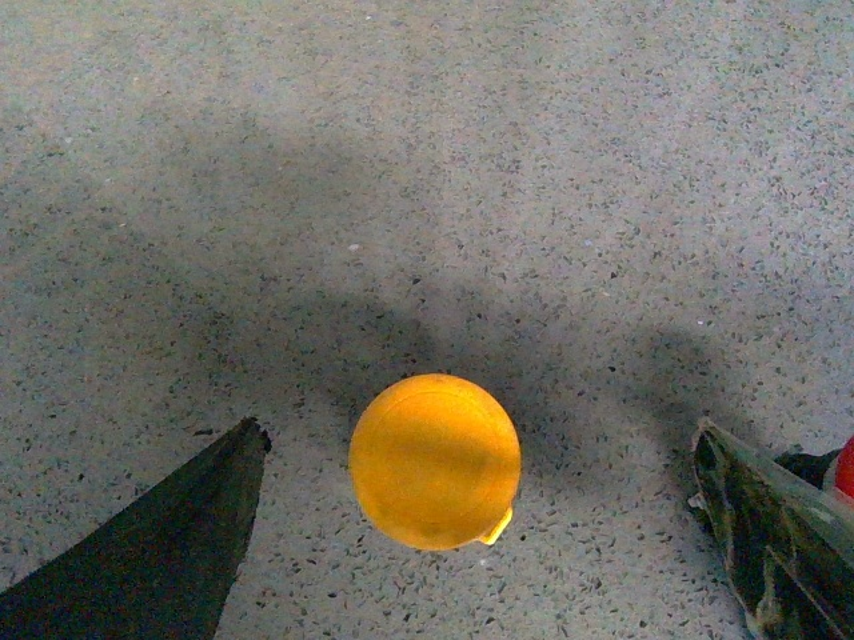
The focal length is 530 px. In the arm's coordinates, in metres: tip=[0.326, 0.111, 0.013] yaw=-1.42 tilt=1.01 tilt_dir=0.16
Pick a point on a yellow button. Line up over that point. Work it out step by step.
Yellow button: at (434, 460)
Where the gripper would land: (469, 452)
Offset right in the picture ~ -0.006 m
Offset up in the picture ~ -0.002 m
Picture right, in the arm's axes = (cos(yaw), sin(yaw)) = (cos(-1.42), sin(-1.42)) = (0.150, -0.989)
Picture up, in the arm's axes = (-sin(yaw), cos(yaw)) = (0.989, 0.150)
Move = offset right * picture right + offset up * picture up = -0.006 * (0.150, -0.989) + (-0.002) * (0.989, 0.150) = (-0.003, 0.006) m
New position = tip + move = (0.326, 0.111) + (-0.003, 0.006) = (0.323, 0.117) m
Length of the move = sqrt((-0.003)**2 + 0.006**2) = 0.007 m
Lined up to begin with (within 0.02 m)? 0.007 < 0.02, so yes
